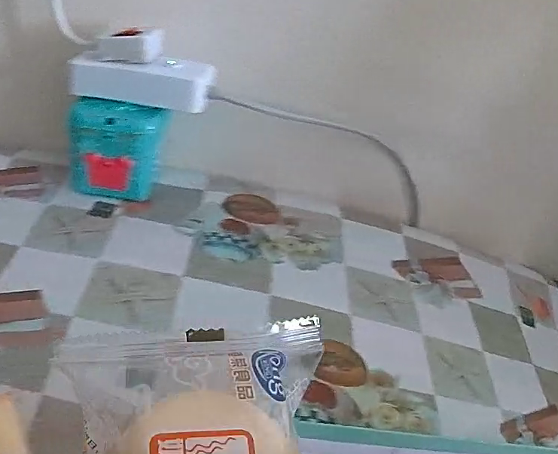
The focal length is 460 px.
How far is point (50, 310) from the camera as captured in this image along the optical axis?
28.2 centimetres

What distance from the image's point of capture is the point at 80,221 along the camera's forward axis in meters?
0.36

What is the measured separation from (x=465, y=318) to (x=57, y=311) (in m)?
0.35

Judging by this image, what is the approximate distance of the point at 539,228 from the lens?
1.621ft

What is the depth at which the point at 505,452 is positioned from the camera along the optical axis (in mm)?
268

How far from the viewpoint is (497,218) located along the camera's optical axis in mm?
490

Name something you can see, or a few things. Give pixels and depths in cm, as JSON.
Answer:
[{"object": "teal box", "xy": [117, 151], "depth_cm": 36.5}, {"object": "white power strip", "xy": [140, 75], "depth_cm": 34.3}, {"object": "worktop", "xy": [129, 279], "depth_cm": 32.4}]

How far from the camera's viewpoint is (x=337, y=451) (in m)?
0.24

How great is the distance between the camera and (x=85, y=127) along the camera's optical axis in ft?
1.14

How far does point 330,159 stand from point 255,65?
4.66 inches

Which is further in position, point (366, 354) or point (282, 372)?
point (366, 354)

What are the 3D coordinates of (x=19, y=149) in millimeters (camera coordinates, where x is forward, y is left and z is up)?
(430, 263, 96)

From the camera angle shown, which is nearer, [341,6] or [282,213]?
[341,6]

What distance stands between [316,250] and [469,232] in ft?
0.68

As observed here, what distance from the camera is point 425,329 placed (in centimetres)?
37.3

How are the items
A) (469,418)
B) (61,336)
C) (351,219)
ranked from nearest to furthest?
1. (61,336)
2. (469,418)
3. (351,219)

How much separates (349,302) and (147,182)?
201mm

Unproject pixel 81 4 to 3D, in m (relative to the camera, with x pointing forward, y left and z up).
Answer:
(0.355, 0.159, 0.210)
